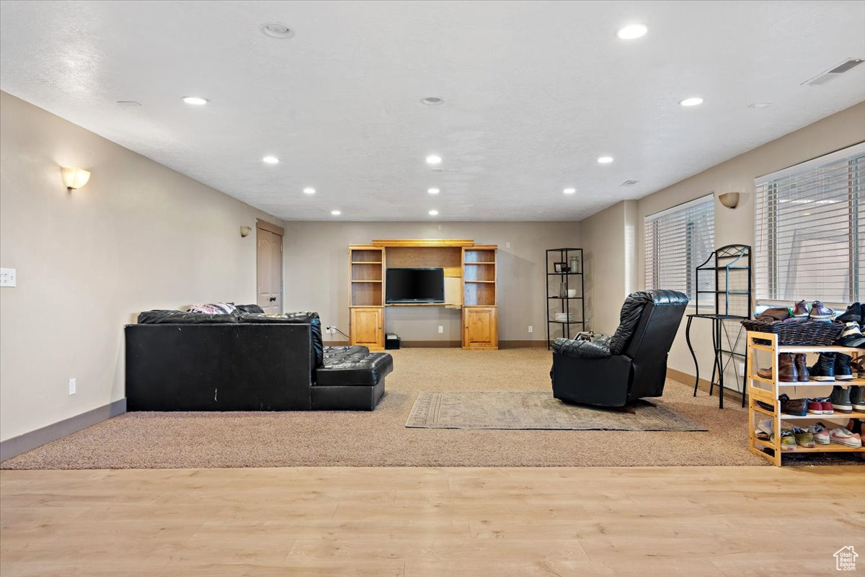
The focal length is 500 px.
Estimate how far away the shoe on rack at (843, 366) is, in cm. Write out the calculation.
Endpoints: (843, 353), (843, 380)
Real span: about 17.4 cm
Span in the image = 380 - 353 = 27 px
Distance = focal length * real span / span in the image = 500 * 17.4 / 27 = 322.2 cm
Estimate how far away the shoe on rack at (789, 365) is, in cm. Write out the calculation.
Endpoints: (788, 353), (788, 382)
Real span: about 18.6 cm
Span in the image = 382 - 353 = 29 px
Distance = focal length * real span / span in the image = 500 * 18.6 / 29 = 320.7 cm
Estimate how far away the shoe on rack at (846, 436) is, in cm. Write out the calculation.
Endpoints: (828, 432), (864, 442)
Real span: about 24.1 cm
Span in the image = sqrt((864 - 828)^2 + (442 - 432)^2) = 37 px
Distance = focal length * real span / span in the image = 500 * 24.1 / 37 = 325.7 cm
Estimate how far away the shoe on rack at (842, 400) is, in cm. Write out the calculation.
Endpoints: (840, 386), (840, 411)
Real span: about 16.5 cm
Span in the image = 411 - 386 = 25 px
Distance = focal length * real span / span in the image = 500 * 16.5 / 25 = 330.0 cm
